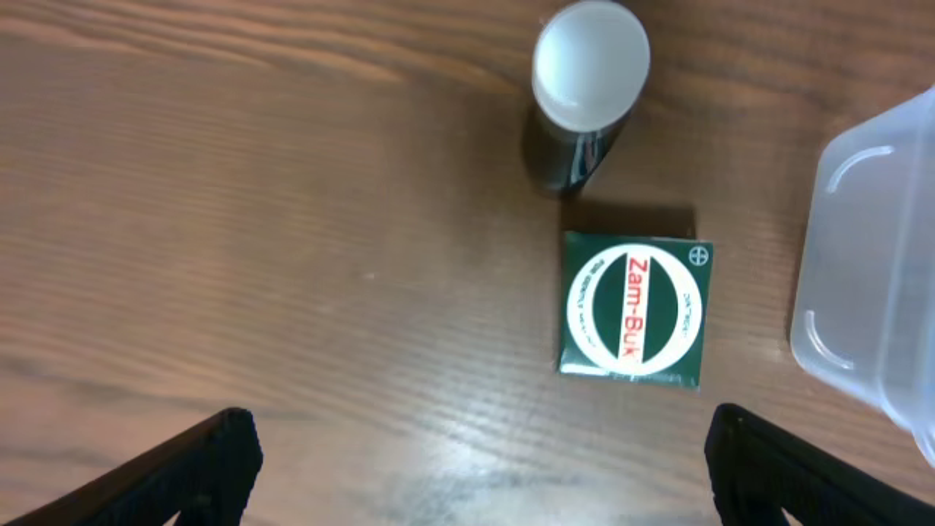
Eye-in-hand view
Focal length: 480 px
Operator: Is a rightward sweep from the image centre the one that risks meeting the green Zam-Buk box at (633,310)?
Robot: Yes.
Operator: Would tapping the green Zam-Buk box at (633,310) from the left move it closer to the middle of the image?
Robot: No.
